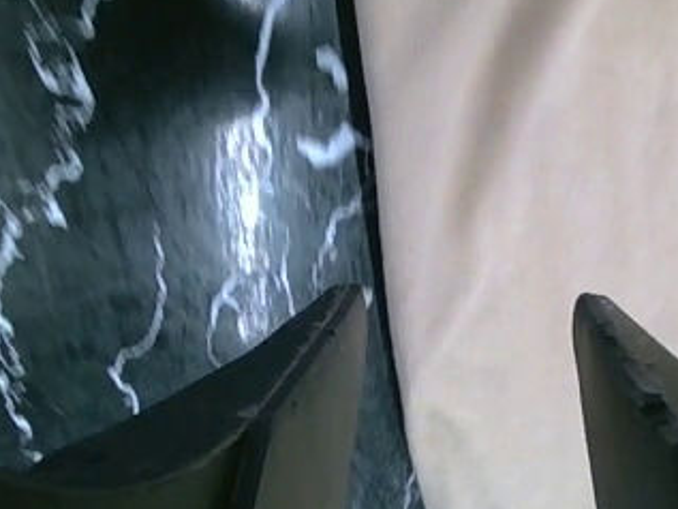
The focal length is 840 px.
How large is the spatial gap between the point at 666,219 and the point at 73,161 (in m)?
0.175

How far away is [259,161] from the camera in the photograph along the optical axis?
0.214 m

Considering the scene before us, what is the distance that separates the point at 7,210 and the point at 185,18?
2.33 inches

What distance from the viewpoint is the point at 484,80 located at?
220 millimetres

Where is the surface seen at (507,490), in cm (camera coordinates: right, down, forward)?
(5.9, 8.2, 29.0)

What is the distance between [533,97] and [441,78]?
28mm

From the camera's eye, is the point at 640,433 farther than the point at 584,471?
No

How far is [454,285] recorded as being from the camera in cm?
24.5

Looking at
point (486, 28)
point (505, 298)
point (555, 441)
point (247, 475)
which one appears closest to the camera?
point (247, 475)

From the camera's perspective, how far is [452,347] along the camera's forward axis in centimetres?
25.4

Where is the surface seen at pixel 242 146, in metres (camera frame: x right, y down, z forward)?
(-0.023, -0.027, 0.211)

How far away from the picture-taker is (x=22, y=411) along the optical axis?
0.738 ft

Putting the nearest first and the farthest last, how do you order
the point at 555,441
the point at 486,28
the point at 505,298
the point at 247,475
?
1. the point at 247,475
2. the point at 486,28
3. the point at 505,298
4. the point at 555,441

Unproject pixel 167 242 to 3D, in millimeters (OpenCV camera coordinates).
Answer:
(-41, -3, 216)

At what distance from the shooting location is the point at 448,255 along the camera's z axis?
0.788 feet

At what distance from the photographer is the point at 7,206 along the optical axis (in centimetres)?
20.1

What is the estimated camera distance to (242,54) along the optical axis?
201 mm

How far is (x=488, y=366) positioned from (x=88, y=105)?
0.140 m

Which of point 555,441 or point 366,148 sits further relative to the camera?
point 555,441

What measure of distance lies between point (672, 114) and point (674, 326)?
8.1 cm

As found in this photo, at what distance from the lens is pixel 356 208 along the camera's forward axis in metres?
0.228

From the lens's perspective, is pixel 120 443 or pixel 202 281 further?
pixel 202 281

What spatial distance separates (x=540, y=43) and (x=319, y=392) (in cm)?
14.1
